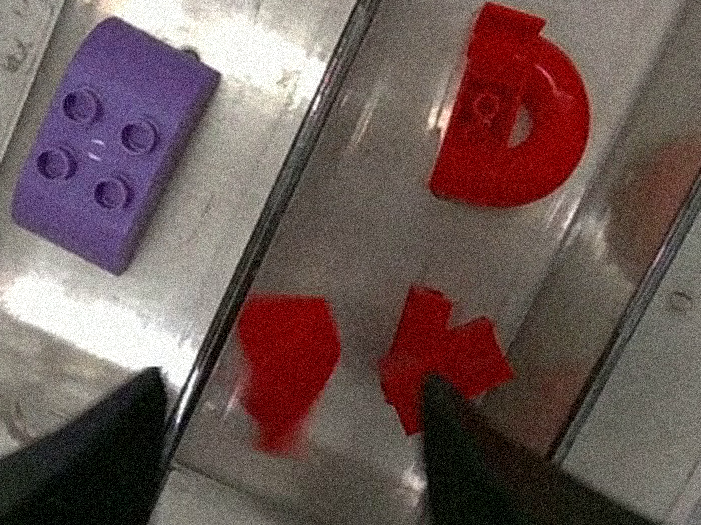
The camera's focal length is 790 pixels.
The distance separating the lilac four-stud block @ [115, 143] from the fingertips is 8.6 cm.
